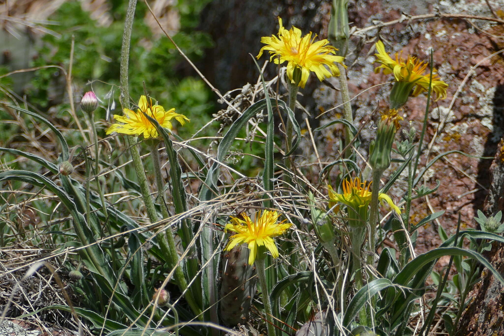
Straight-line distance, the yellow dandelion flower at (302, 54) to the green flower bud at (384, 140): 8.1 centimetres.
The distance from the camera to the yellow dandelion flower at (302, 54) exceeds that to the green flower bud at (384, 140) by 5.4 centimetres.
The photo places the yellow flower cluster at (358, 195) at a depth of 32.7 centimetres.
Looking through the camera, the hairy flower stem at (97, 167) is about 36.2 centimetres away.
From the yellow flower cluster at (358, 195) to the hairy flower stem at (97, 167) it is 14.3 centimetres.
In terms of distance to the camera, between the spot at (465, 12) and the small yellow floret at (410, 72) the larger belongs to the spot at (465, 12).
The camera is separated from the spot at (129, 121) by 35.0 centimetres.
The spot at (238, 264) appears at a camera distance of 36.8 centimetres.
